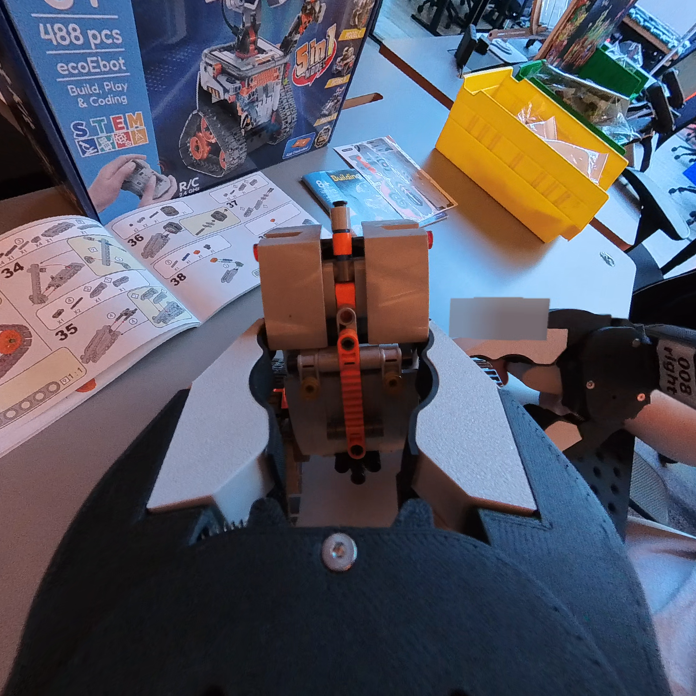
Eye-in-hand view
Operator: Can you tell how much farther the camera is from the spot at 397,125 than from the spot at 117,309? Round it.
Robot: about 31 cm
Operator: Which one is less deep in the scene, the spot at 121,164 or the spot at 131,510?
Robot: the spot at 131,510
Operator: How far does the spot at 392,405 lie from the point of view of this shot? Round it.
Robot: about 12 cm
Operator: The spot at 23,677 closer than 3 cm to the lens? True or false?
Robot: false
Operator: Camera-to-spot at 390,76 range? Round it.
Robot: about 61 cm
